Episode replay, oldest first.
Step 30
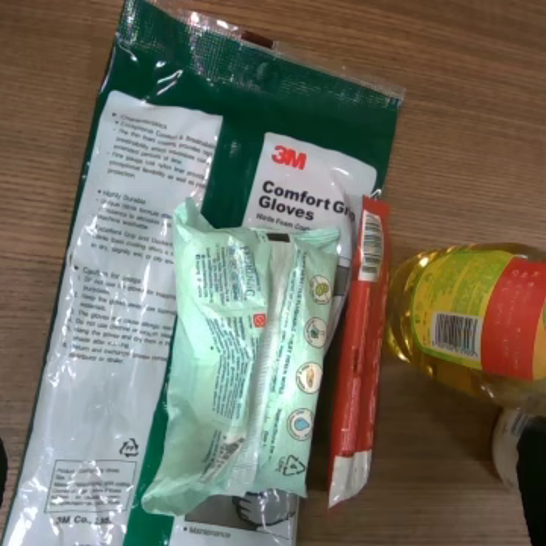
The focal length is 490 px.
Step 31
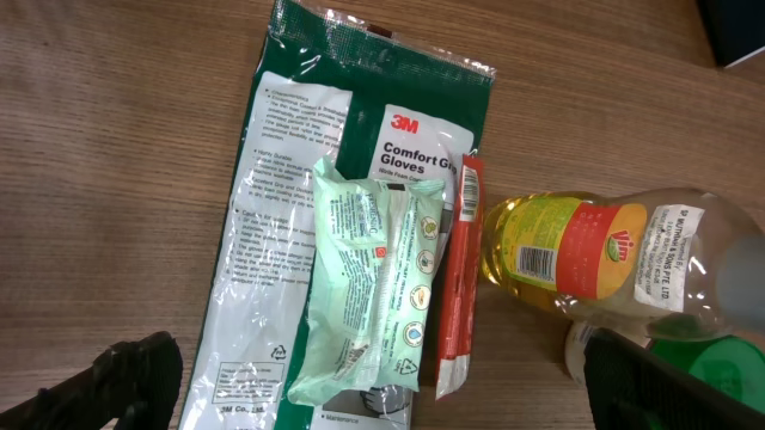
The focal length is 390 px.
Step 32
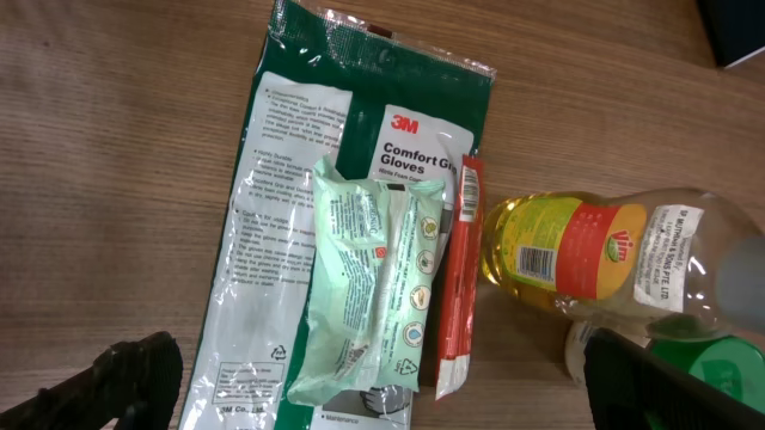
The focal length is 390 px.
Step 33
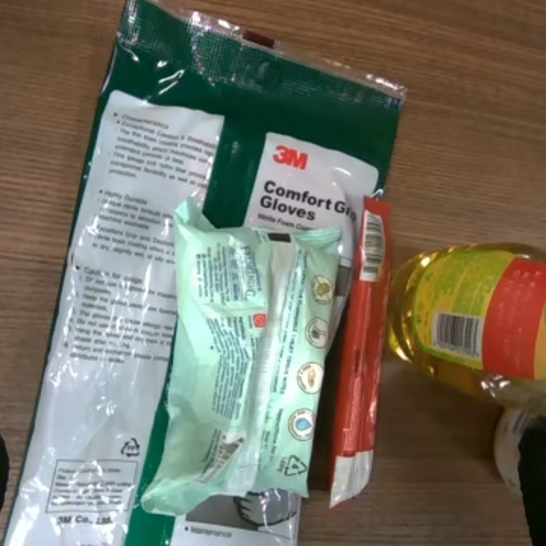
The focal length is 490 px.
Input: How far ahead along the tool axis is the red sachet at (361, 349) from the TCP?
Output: About 12.2 cm
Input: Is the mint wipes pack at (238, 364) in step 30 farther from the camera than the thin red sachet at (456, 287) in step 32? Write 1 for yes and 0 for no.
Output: 0
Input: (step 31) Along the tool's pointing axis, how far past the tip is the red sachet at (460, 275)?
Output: About 12.2 cm
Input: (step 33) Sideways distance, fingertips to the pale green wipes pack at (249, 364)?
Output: 0.5 cm to the left
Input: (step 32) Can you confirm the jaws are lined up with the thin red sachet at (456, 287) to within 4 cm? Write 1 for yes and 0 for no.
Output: 0
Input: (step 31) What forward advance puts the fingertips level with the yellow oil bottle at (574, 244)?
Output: About 7.9 cm
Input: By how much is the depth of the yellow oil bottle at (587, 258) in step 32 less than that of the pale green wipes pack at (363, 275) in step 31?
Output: 2.7 cm
